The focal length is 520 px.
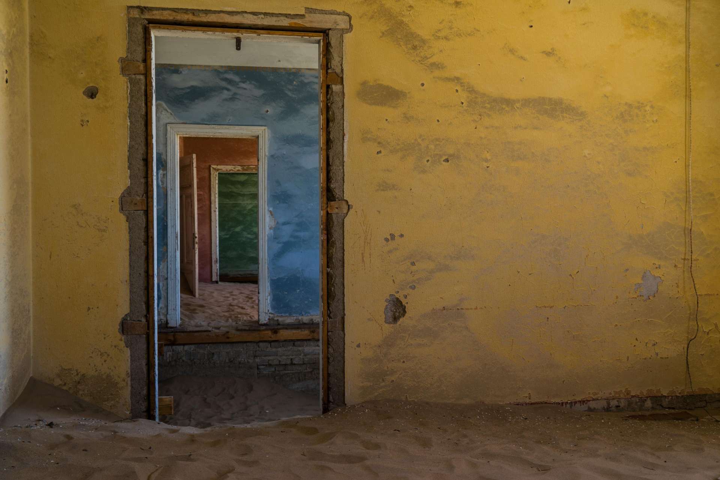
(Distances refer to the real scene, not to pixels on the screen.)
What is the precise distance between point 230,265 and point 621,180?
8463 millimetres

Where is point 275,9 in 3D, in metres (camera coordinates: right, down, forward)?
(-0.50, -1.37, 3.09)

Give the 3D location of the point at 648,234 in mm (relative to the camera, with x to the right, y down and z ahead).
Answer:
(1932, -38, 3480)

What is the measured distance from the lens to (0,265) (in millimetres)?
2566

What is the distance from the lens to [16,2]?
109 inches

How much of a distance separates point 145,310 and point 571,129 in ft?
9.48

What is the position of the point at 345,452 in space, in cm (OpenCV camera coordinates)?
(-7, 101, 249)

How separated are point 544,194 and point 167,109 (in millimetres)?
4212

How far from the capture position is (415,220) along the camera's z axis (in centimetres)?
325

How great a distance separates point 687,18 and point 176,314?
17.3 ft

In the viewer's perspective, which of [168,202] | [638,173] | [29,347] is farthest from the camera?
[168,202]

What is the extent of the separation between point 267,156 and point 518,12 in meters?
3.30

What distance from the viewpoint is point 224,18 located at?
3.03 metres

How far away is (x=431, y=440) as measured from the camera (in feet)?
8.95

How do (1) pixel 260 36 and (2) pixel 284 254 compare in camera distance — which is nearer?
(1) pixel 260 36

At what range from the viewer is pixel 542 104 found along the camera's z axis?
3.35 metres

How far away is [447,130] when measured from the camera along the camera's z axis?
3271 mm

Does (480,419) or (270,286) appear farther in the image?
(270,286)

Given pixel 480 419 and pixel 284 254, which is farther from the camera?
pixel 284 254

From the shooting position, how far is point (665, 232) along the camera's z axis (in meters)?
3.50

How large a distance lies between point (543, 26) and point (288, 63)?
3.28 meters

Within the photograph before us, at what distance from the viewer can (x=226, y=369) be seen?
5555mm

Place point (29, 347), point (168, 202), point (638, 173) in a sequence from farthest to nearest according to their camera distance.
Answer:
point (168, 202), point (638, 173), point (29, 347)
